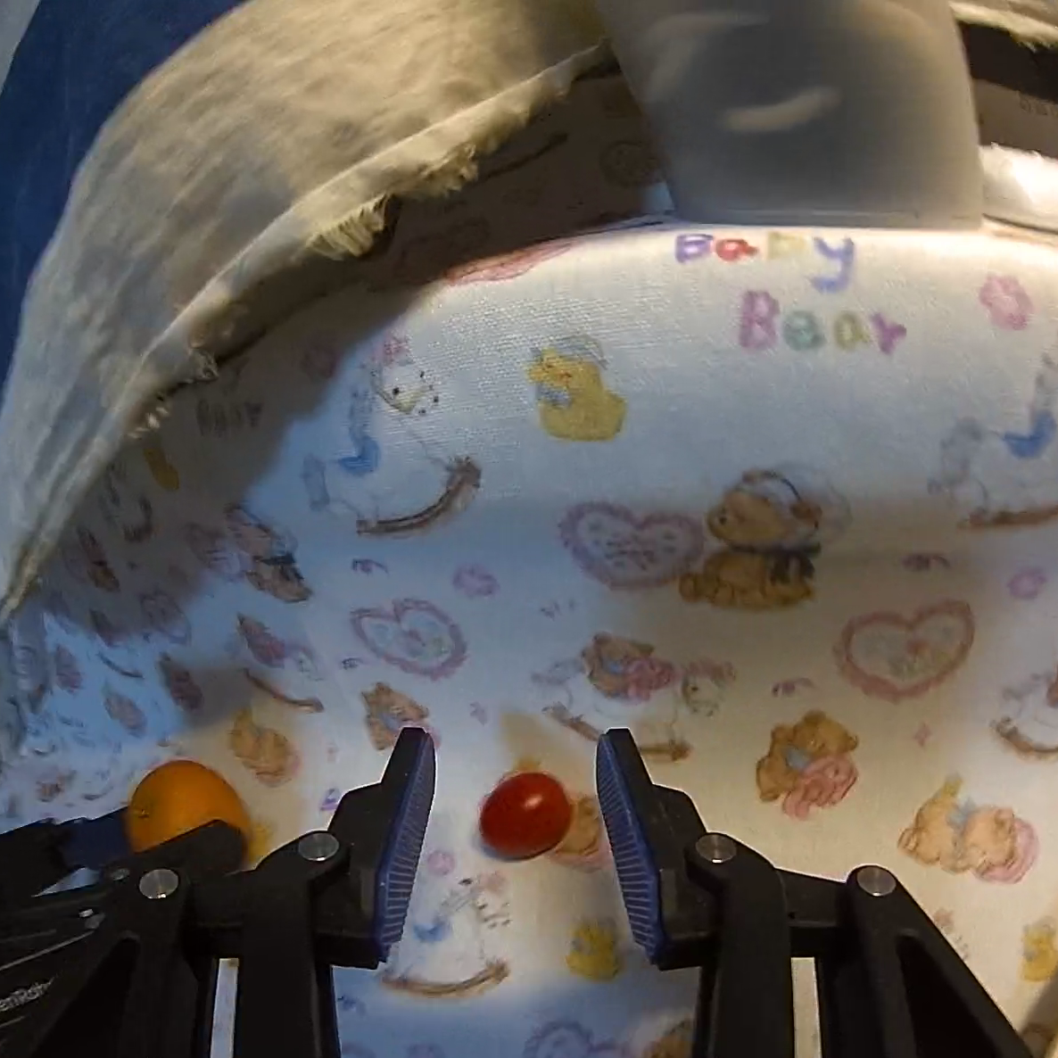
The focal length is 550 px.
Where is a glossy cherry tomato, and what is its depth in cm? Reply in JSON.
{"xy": [524, 816], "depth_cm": 14.7}
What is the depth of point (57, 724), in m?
0.29
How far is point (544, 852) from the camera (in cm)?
15.3
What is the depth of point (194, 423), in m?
0.12
